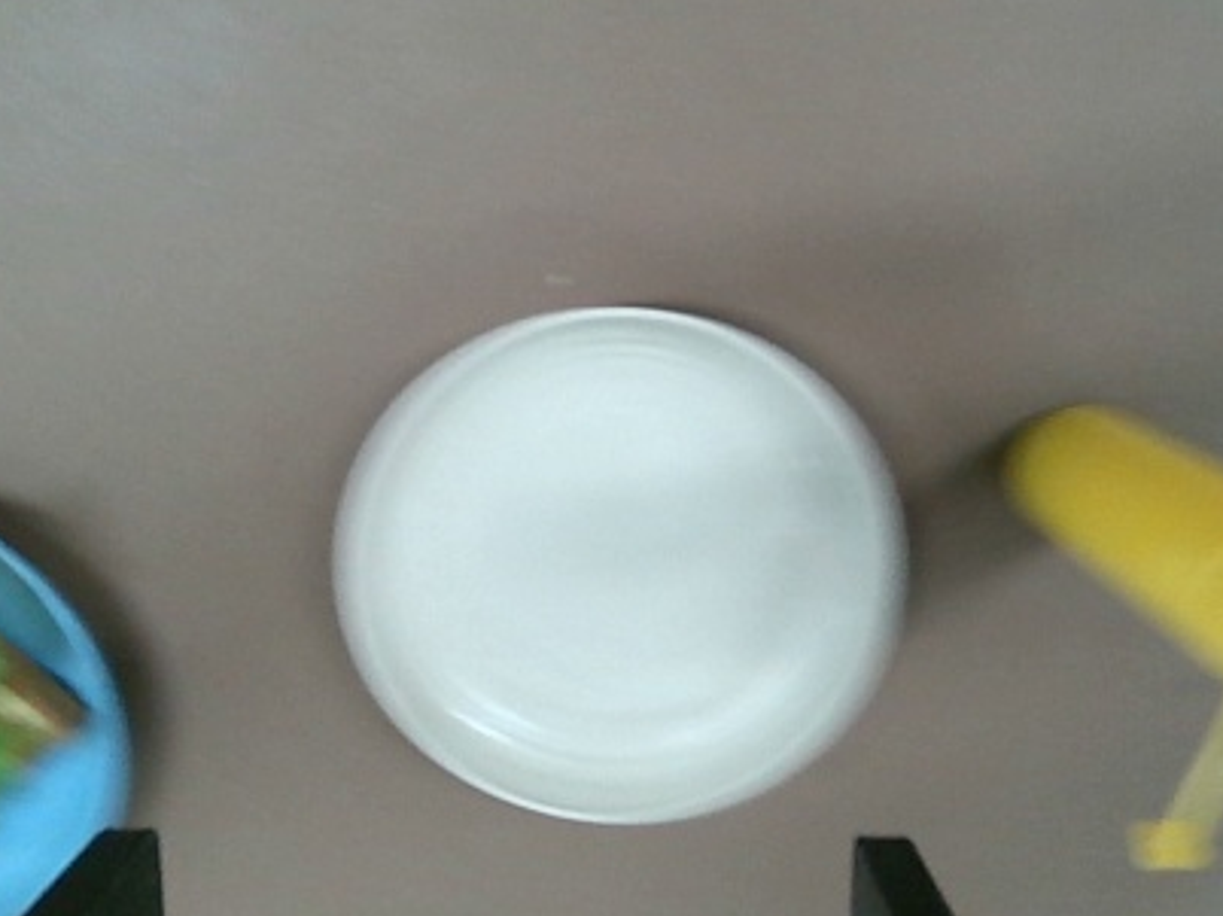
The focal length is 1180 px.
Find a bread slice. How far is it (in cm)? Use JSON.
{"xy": [31, 710], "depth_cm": 43.9}
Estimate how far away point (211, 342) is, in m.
0.426
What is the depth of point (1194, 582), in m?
0.325
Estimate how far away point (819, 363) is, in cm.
42.6
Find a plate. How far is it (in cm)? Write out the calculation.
Location: (622, 549)
Endpoints: (336, 566), (905, 566)
Span in the image = 905 - 336 = 569 px
Physical span: about 21.2 cm
Distance = focal length * physical span / span in the image = 1180 * 21.2 / 569 = 44.0 cm
